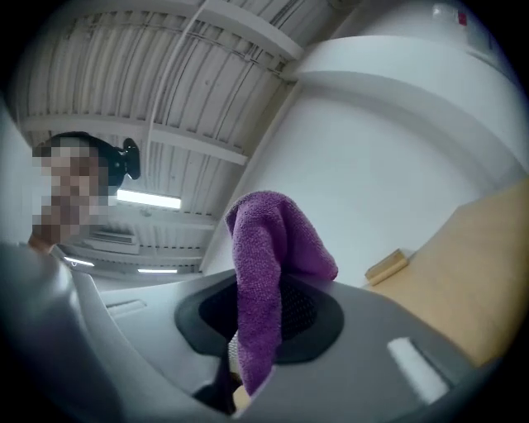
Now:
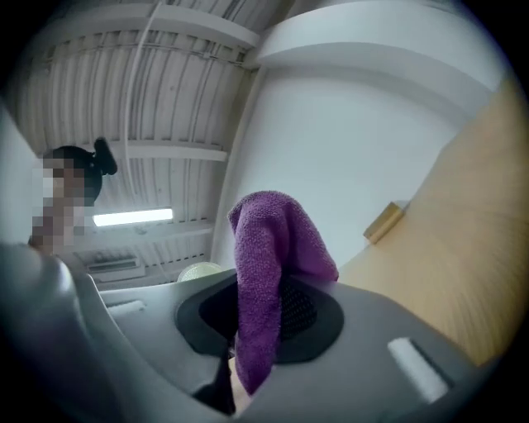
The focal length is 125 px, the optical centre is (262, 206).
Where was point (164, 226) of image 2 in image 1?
[168, 213]
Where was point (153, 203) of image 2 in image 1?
[163, 189]
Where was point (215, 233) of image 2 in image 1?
[216, 231]
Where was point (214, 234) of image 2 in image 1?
[215, 231]
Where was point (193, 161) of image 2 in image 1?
[212, 158]
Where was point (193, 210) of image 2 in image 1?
[201, 204]
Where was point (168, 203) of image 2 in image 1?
[178, 193]
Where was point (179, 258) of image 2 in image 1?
[175, 246]
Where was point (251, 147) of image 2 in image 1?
[272, 158]
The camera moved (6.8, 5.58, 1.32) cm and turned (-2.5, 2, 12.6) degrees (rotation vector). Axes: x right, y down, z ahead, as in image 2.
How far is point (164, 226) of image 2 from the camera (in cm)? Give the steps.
Same point in image 1: (168, 213)
Lens distortion: too large to triangulate
Depth by eye ≈ 201.8 cm
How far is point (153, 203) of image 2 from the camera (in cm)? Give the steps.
Same point in image 1: (163, 189)
Lens distortion: too large to triangulate
Depth by eye ≈ 167.7 cm
